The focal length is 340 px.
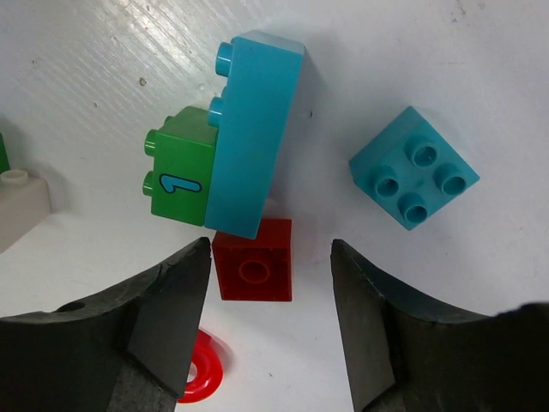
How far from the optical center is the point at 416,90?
0.394 ft

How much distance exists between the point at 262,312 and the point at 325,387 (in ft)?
0.254

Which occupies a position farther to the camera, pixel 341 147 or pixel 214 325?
pixel 214 325

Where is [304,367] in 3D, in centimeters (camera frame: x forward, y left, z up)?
(20.7, -1.4, -10.1)

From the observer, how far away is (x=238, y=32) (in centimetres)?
11.4

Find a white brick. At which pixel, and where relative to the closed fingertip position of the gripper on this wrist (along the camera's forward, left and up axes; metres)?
(18, 202), offset (-0.012, 0.103, 0.019)

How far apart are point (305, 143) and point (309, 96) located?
18mm

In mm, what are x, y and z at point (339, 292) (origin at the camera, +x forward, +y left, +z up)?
(125, -21, -33)

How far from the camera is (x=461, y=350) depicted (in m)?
0.046

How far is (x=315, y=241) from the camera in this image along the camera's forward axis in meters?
0.157

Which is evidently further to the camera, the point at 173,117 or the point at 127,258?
the point at 127,258

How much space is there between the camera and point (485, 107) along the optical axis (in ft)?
0.398

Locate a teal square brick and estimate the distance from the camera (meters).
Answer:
(413, 178), 0.118 meters

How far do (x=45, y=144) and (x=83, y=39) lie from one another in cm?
5.0

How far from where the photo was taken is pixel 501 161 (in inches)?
5.17

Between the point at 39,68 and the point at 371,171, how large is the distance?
0.128 meters

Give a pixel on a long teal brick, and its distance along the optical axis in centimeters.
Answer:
(255, 129), 10.0 centimeters

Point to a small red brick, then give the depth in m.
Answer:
[253,272], 0.143 m

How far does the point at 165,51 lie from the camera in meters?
0.119

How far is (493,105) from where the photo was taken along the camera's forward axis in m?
0.121

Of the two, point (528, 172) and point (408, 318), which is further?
point (528, 172)

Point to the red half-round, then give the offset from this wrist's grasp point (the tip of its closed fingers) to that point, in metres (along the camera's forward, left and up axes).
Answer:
[202,378], offset (0.051, 0.042, -0.086)
